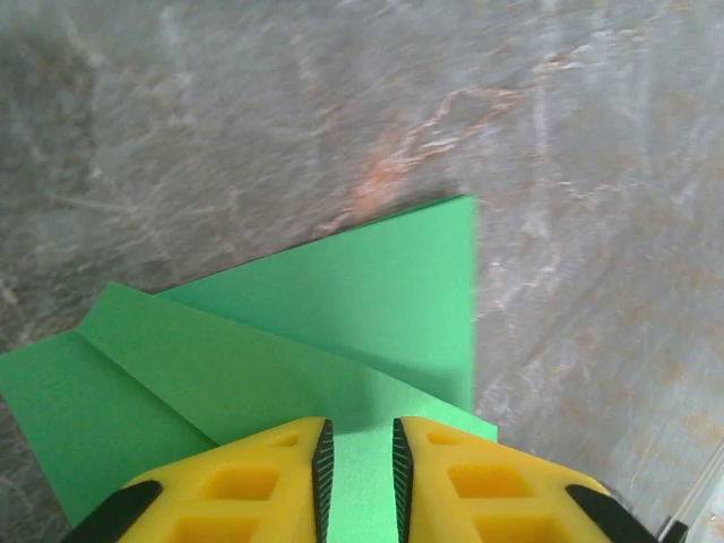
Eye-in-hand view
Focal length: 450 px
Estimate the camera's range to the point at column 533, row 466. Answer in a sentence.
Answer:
Along the camera's viewing axis, the point at column 533, row 466 is 6.8 cm out.
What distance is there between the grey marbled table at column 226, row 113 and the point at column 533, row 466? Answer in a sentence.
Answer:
In the real scene, the grey marbled table at column 226, row 113 and the point at column 533, row 466 are separated by 7.2 cm, point to point.
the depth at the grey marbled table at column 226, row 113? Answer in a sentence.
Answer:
The grey marbled table at column 226, row 113 appears at a camera distance of 6.9 cm.
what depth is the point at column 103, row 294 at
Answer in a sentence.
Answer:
The point at column 103, row 294 is at a depth of 6.3 cm.
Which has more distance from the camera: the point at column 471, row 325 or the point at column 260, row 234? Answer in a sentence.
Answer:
Given the point at column 260, row 234 and the point at column 471, row 325, the farther one from the lens is the point at column 471, row 325.
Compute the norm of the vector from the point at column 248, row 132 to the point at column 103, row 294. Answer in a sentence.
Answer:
The estimated distance from the point at column 103, row 294 to the point at column 248, row 132 is 3.3 cm.
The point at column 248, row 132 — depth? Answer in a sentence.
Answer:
From the lens, the point at column 248, row 132 is about 7.2 cm away.
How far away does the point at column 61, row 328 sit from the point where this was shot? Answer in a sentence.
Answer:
In camera coordinates, the point at column 61, row 328 has a depth of 6.2 cm.
